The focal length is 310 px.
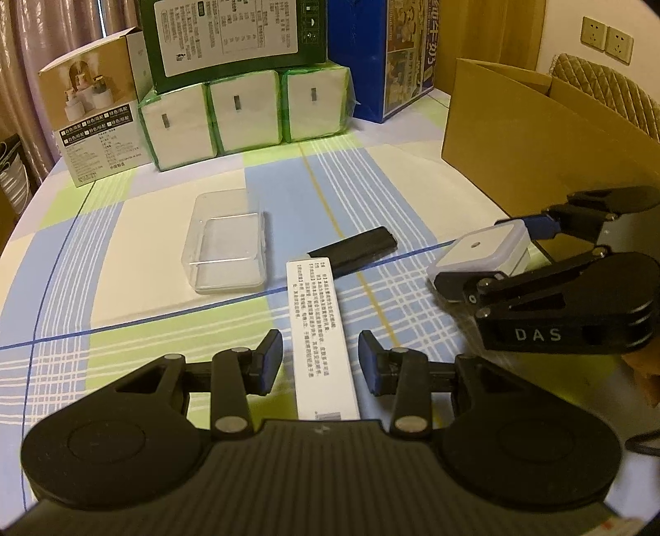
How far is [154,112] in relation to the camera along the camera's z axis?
0.276 meters

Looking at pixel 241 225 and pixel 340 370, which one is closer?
pixel 340 370

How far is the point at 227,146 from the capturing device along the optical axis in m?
0.343

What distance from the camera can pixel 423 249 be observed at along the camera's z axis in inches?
9.46

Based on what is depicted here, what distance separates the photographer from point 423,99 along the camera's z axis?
0.503 meters

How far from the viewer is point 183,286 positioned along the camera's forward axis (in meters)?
0.217

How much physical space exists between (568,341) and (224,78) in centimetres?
36.5

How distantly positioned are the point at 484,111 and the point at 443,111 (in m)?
0.247

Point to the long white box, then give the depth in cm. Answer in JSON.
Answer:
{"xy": [324, 342], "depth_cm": 14.3}

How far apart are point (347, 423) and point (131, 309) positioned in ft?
0.672

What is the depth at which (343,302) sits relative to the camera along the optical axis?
0.208m

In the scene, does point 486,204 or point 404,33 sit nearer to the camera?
point 486,204

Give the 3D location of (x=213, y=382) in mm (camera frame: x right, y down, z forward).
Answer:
(-31, 34, 79)

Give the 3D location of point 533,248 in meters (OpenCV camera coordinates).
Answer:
(0.201, -0.013, 0.241)

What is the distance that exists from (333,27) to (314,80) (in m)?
0.116

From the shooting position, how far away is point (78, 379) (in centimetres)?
15.7

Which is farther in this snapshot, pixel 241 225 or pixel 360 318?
pixel 241 225

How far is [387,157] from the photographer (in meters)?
0.341
